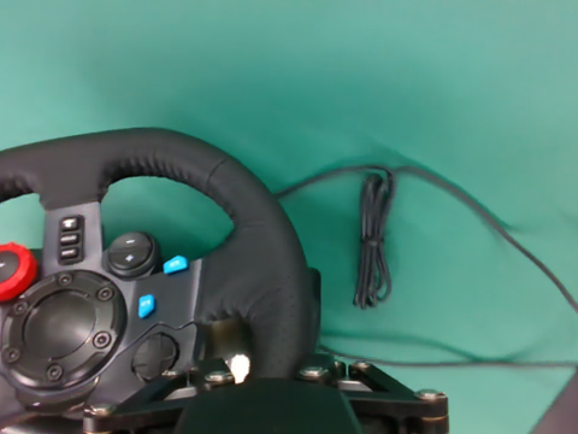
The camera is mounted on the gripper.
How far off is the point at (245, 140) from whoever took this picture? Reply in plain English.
Its depth is about 16.7 in.

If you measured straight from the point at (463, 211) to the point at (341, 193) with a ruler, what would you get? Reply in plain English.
~3.6 in

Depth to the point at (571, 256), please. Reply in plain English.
About 16.0 in from the camera.

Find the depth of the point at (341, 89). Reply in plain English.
It's 16.0 in away.

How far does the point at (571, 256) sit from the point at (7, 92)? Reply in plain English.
Roughly 18.1 in in a straight line.

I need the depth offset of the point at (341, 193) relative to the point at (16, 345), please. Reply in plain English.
Approximately 5.9 in.

